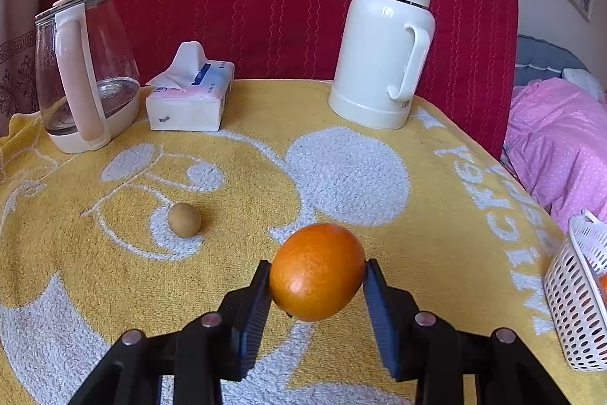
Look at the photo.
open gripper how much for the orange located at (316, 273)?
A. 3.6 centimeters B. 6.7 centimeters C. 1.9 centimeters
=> A. 3.6 centimeters
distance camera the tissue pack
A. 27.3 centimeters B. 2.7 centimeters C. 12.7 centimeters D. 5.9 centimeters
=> A. 27.3 centimeters
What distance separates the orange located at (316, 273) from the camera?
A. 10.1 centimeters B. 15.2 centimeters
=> A. 10.1 centimeters
